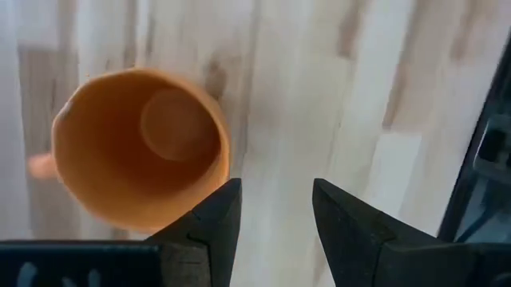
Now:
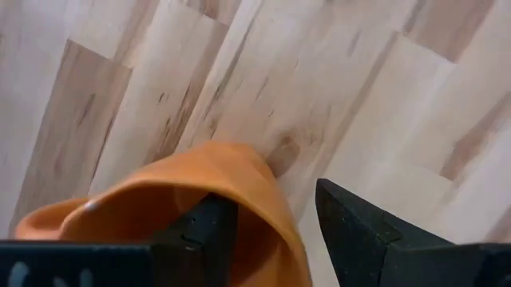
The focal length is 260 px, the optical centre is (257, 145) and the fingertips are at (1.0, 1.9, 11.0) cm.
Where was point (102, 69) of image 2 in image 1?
[53, 58]
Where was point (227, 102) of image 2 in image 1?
[159, 51]
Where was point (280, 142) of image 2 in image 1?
[210, 70]
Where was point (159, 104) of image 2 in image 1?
[107, 69]
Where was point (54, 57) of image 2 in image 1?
[13, 67]
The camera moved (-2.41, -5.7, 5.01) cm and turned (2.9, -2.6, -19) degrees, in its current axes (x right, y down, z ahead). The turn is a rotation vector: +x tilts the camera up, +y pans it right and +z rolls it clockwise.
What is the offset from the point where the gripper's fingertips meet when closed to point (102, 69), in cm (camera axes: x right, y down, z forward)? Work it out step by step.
In image 1: (53, 58)
Lens distortion: small
With the camera's turn undone = (53, 58) rotated by (-2.9, 2.6, 19) degrees = (110, 18)
Shift in y = 18 − 69 = -51 px
Pixels from centre = 18 − 145 = -127 px
Depth = (focal length × move down − pixels from centre × move ahead) / shift = (260 × (-5.7) − (-127) × 5.01) / (-51) = (-1482 − (-636.27)) / (-51) = -845.73 / (-51) = 16.6 cm
Right of the camera ≈ -10.1 cm
Down from the camera ≈ -4.9 cm
Offset = (right, down, depth) − fingertips = (-10.1, -4.9, 16.6) − (1.0, 1.9, 11.0) = (-11.1, -6.8, 5.6) cm
Is that point where the fingertips would close? no
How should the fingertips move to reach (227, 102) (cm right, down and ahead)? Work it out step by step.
In image 1: (159, 51)
Lens distortion: small
With the camera's turn undone = (159, 51) rotated by (-2.9, 2.6, 19) degrees = (206, 43)
Shift in y = 43 − 102 = -59 px
Pixels from centre = 43 − 145 = -102 px
Depth = (focal length × move down − pixels from centre × move ahead) / shift = (260 × (-5.7) − (-102) × 5.01) / (-59) = (-1482 − (-511.02)) / (-59) = -970.98 / (-59) = 16.5 cm
Right of the camera = (x − centre x) × depth / focal length = (227 − 257) × 16.5 / 260 = -1.9 cm
Down from the camera = (y − centre y) × depth / focal length = (102 − 145) × 16.5 / 260 = -2.7 cm
Offset = (right, down, depth) − fingertips = (-1.9, -2.7, 16.5) − (1.0, 1.9, 11.0) = (-2.9, -4.6, 5.5) cm
Is that point where the fingertips would close? no
